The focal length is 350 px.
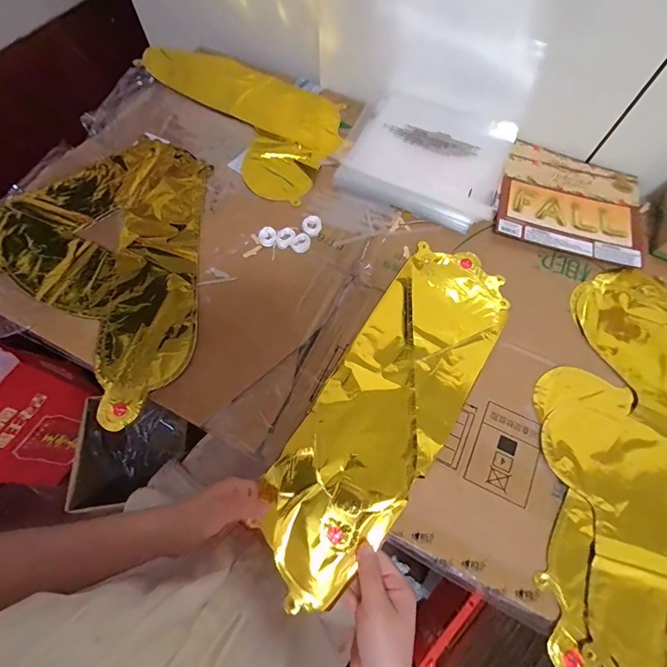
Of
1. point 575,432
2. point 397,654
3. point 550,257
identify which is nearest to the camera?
point 397,654

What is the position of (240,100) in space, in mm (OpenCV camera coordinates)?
(-166, -416, 634)

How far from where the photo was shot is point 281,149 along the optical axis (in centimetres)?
55.7

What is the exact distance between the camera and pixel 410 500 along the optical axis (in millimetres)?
359

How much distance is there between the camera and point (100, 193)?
50.6 centimetres

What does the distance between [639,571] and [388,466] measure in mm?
251

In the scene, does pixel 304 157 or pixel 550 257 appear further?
pixel 304 157

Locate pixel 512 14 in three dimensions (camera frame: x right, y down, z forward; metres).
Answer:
(0.241, -0.428, 0.476)

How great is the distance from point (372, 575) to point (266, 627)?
0.121 m

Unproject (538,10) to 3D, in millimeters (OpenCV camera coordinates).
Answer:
(265, -417, 458)

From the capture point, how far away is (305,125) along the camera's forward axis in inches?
27.26

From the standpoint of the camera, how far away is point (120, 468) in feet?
3.114

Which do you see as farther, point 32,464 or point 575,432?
point 32,464

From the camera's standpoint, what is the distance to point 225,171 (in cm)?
53.4

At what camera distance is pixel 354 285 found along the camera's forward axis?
1.507 ft

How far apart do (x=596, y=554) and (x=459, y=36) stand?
68.0cm

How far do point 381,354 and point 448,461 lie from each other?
134mm

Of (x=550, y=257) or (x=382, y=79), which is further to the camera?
(x=382, y=79)

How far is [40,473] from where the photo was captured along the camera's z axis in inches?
39.97

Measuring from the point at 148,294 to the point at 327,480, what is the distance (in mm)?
311

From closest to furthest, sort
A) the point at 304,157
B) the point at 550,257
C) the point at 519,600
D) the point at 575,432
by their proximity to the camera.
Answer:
the point at 519,600
the point at 575,432
the point at 550,257
the point at 304,157

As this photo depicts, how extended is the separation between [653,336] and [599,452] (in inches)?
7.10

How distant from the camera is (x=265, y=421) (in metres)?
0.391
